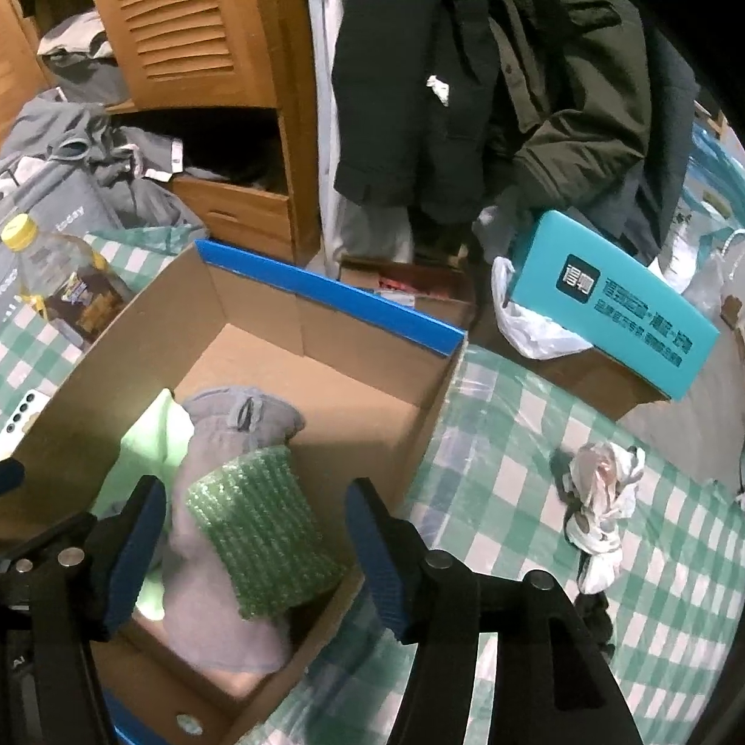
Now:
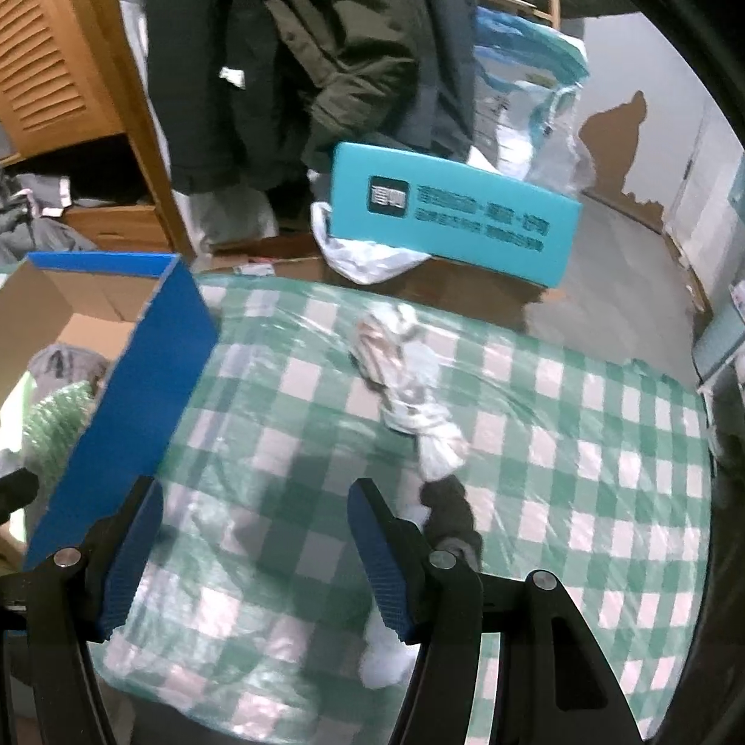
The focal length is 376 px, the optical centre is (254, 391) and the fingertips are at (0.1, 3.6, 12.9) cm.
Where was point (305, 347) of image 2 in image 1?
[517, 445]
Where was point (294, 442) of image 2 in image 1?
[497, 549]
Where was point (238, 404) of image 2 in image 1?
[458, 504]
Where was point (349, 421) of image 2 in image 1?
[541, 531]
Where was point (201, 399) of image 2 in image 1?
[416, 489]
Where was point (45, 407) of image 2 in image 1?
[229, 476]
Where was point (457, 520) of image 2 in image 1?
[603, 634]
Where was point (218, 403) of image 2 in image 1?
[434, 497]
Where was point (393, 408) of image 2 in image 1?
[589, 532]
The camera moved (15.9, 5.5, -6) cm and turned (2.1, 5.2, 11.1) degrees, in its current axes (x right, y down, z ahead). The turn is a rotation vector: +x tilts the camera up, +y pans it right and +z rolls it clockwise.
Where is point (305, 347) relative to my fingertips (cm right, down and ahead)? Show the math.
Same point in image 1: (517, 445)
Lens distortion: too large to triangulate
Depth by eye ≈ 33.8 cm
Right of the camera = (x − centre x) × depth / focal length = (305 − 254) × 33.8 / 376 = 4.6 cm
Down from the camera = (y − centre y) × depth / focal length = (347 − 391) × 33.8 / 376 = -4.0 cm
Offset = (right, down, depth) − fingertips = (4.6, -4.0, 33.8) − (0.1, 3.6, 12.9) = (4.5, -7.6, 20.9) cm
Is that point where the fingertips would close? no
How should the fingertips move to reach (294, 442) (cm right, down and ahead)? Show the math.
Same point in image 1: (497, 549)
Lens distortion: too large to triangulate
Depth by eye ≈ 30.4 cm
Right of the camera = (x − centre x) × depth / focal length = (294 − 254) × 30.4 / 376 = 3.2 cm
Down from the camera = (y − centre y) × depth / focal length = (442 − 391) × 30.4 / 376 = 4.1 cm
Offset = (right, down, depth) − fingertips = (3.2, 4.1, 30.4) − (0.1, 3.6, 12.9) = (3.1, 0.5, 17.5) cm
Is that point where the fingertips would close? no
